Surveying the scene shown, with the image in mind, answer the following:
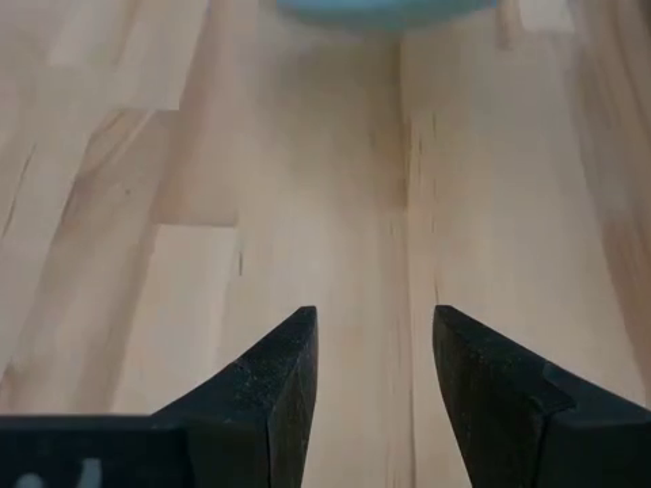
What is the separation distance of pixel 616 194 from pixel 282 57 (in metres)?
0.222

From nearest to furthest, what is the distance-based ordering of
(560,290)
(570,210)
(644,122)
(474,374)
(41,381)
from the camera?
1. (474,374)
2. (41,381)
3. (560,290)
4. (570,210)
5. (644,122)

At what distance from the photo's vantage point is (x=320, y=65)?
0.287 m

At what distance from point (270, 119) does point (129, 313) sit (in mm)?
134

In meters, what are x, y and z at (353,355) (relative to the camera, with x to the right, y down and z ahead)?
(0.013, 0.051, 0.201)

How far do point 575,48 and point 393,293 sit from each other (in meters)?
0.238

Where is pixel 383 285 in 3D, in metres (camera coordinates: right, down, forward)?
(0.029, 0.021, 0.218)

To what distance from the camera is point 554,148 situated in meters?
0.264

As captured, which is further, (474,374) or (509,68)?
(509,68)

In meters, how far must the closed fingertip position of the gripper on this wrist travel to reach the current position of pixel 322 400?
0.098

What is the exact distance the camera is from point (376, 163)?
25.3cm

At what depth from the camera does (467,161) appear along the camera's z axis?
0.256 m

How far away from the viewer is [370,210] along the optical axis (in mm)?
238

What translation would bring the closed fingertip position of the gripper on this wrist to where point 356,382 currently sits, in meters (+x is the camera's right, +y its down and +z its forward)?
(-0.001, 0.043, 0.087)

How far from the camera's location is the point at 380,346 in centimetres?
20.4

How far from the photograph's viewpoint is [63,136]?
0.252m

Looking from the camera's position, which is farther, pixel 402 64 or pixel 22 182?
pixel 402 64

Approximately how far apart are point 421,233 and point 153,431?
20.9 centimetres

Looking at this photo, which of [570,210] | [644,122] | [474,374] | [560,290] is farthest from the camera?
[644,122]

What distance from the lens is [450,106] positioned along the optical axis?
27.6 centimetres

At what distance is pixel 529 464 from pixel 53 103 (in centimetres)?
29.8

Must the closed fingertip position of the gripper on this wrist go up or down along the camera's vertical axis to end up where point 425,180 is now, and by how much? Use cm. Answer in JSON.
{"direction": "up", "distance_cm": 5.5}

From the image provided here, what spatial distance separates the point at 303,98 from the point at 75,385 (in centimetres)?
19.6

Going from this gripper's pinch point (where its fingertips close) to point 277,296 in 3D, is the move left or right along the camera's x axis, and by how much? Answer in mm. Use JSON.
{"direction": "left", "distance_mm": 37}

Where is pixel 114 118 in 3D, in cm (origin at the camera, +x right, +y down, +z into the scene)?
(-12.2, -7.3, 25.9)

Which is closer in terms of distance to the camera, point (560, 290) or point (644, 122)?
point (560, 290)

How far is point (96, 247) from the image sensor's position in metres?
0.221
